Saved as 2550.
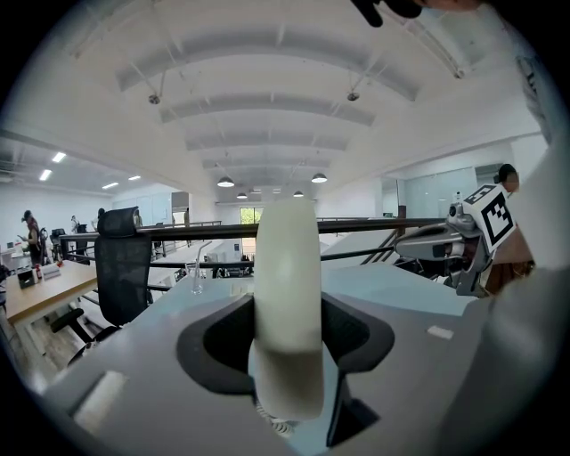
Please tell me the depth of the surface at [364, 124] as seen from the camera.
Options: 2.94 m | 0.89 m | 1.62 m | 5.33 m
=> 2.94 m
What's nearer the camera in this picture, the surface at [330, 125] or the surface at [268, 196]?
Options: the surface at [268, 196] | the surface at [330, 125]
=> the surface at [330, 125]
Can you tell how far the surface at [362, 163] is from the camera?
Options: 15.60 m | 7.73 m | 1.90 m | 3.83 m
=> 3.83 m
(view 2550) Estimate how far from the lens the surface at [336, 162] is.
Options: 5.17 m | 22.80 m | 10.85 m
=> 5.17 m
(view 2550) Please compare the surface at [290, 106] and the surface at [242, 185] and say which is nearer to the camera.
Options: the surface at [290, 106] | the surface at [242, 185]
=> the surface at [290, 106]
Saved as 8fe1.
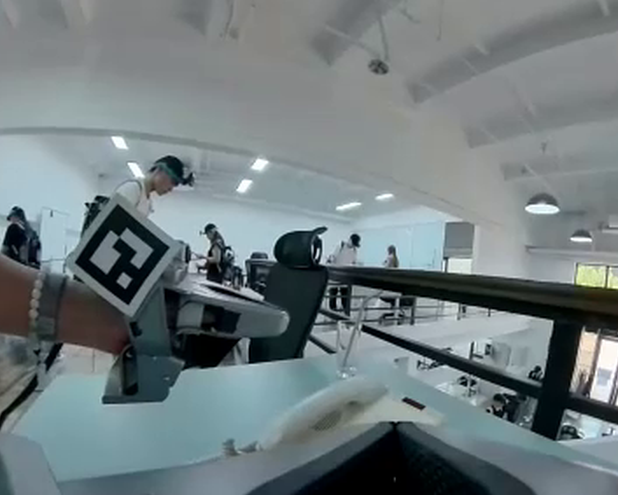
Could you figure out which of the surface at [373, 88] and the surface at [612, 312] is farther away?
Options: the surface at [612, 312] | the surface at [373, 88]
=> the surface at [373, 88]
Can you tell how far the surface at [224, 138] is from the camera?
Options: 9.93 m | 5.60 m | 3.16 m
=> 3.16 m
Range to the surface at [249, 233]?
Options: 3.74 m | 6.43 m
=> 6.43 m
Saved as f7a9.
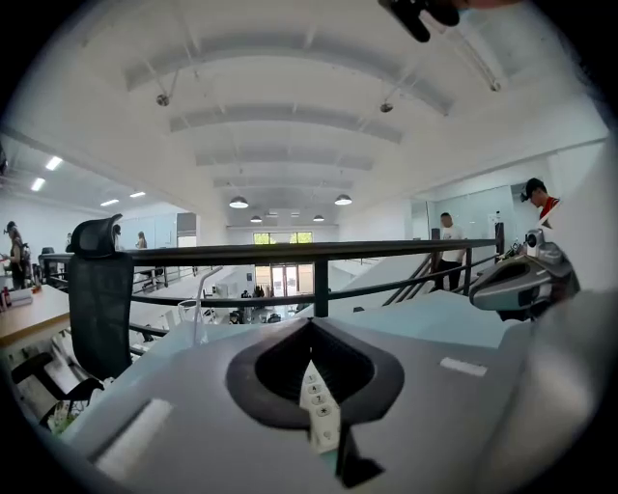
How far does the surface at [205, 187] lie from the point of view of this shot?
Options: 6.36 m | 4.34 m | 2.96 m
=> 4.34 m
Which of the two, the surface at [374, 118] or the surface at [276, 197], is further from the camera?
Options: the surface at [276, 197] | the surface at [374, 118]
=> the surface at [276, 197]
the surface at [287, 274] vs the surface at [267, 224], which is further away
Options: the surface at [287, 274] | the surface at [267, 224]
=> the surface at [287, 274]
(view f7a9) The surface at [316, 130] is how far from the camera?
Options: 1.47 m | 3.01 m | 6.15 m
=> 3.01 m
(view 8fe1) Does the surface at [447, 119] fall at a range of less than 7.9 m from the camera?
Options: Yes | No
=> Yes
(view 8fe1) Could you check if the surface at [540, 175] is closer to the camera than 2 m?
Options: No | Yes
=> No
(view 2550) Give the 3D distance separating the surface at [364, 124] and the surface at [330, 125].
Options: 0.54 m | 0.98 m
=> 0.98 m
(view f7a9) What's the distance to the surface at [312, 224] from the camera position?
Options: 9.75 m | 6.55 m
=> 6.55 m
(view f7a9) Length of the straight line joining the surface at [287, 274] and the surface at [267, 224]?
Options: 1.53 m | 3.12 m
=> 3.12 m
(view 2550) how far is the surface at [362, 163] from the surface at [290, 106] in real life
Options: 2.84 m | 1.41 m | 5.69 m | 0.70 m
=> 2.84 m
